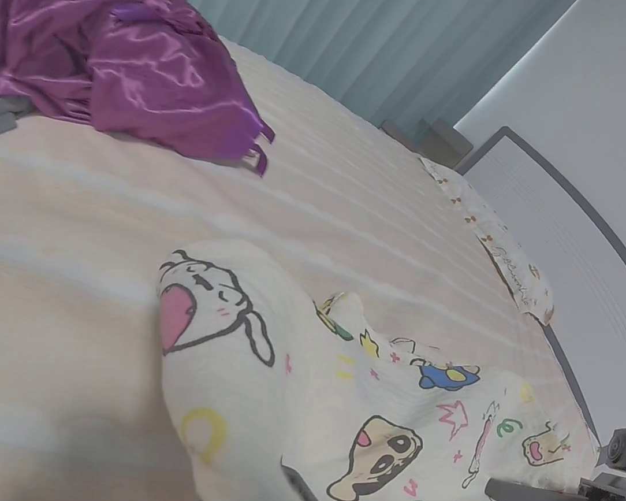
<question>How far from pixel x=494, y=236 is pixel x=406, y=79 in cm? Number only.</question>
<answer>102.8</answer>
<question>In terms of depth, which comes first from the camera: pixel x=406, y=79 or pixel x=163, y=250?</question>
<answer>pixel x=163, y=250</answer>
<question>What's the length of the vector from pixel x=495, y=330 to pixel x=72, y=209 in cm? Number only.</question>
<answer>59.3</answer>
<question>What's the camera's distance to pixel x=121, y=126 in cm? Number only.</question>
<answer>19.7</answer>
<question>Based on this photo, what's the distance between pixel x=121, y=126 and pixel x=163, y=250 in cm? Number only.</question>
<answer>12.0</answer>
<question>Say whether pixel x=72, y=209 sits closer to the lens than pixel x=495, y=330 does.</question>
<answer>Yes.</answer>
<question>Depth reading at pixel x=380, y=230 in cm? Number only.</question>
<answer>40.0</answer>
